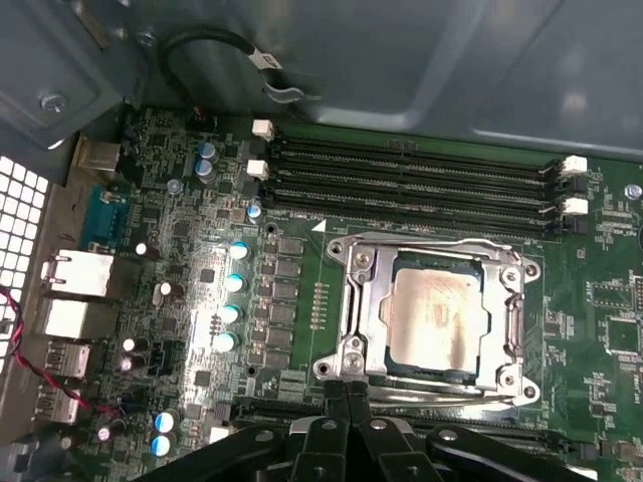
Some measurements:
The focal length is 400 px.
Given the spot at 568,57 and the cpu near 434,319, the farther one from the lens is the cpu near 434,319.
The spot at 424,219 appears at a camera distance of 7.6 in.
The range from the camera to the green circuit board near 202,201 is 7.6 in.
Between the thin silver metal lever near 432,399 and the spot at 100,108, the object deeper in the scene is the thin silver metal lever near 432,399.
Measured point to point, the cpu near 434,319 and the green circuit board near 202,201 are 4.8 in apart.
The range from the camera to the spot at 486,192 is 7.7 in.
The photo places the spot at 605,403 at a depth of 7.1 in.
The spot at 258,184 appears at a camera distance of 6.9 in.
